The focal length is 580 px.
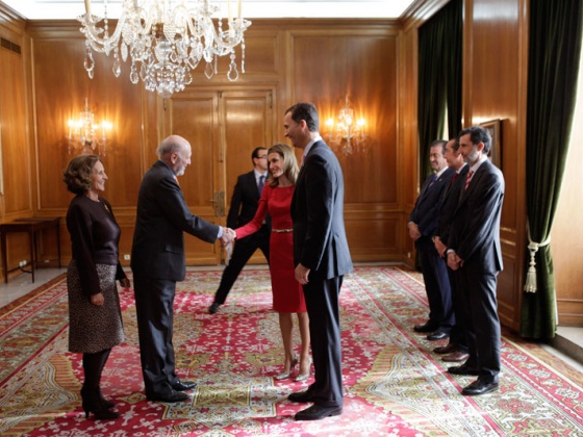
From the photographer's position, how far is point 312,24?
911cm

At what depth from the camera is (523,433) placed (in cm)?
318

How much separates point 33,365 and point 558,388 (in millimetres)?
3810

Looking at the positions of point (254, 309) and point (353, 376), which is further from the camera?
point (254, 309)

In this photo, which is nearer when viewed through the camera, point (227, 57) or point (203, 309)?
point (203, 309)

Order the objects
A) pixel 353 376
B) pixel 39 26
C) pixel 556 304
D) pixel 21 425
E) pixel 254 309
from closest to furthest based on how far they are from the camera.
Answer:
1. pixel 21 425
2. pixel 353 376
3. pixel 556 304
4. pixel 254 309
5. pixel 39 26

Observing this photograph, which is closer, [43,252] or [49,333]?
[49,333]

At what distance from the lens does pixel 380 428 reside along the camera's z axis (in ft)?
10.8

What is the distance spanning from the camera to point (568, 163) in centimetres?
487

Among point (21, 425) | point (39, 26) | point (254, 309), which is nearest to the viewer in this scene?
point (21, 425)

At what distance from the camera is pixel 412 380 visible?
4.04m

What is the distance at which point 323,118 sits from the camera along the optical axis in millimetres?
9172

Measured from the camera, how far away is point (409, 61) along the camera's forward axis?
29.5 ft

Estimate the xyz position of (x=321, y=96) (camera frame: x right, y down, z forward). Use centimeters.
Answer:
(47, -195, 916)

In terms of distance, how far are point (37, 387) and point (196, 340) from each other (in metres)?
1.44

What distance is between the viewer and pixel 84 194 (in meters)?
3.35

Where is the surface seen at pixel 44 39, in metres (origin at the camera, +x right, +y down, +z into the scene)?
(-3.88, -2.82, 8.97)

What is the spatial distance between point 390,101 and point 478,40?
125 inches

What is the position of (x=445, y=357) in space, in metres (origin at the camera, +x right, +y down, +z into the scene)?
(1.19, 1.07, 4.46)

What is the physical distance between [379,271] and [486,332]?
15.7 feet

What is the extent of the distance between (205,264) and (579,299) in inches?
226

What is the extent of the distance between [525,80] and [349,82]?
4.41 meters

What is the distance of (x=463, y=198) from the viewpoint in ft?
13.2
